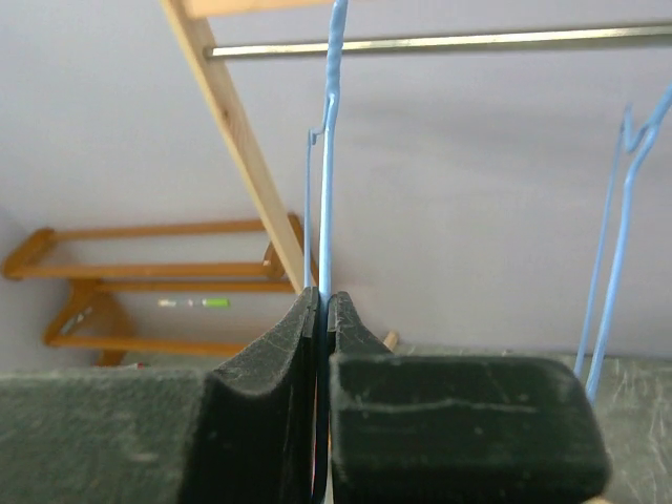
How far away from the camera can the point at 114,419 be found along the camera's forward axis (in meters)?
0.03

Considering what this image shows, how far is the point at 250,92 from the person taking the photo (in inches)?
18.31

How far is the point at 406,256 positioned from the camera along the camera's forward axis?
59.3 centimetres

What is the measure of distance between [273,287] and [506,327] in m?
0.38

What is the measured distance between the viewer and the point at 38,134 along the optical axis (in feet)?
1.89

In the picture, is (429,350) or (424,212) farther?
(429,350)

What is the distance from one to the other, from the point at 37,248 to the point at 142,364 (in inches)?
11.43

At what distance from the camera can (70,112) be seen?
539 millimetres

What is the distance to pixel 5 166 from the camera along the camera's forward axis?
63.0cm

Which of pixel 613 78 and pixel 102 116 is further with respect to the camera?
pixel 102 116

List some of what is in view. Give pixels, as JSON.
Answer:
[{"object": "blue hanger", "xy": [331, 158]}]

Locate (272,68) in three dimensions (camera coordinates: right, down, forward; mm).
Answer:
(-77, -193, 440)

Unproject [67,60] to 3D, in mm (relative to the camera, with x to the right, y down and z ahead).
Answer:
(-330, -226, 488)

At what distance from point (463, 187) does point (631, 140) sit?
17.1 cm

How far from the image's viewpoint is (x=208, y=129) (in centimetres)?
51.4

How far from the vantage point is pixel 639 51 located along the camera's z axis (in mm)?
351

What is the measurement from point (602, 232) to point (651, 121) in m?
0.14
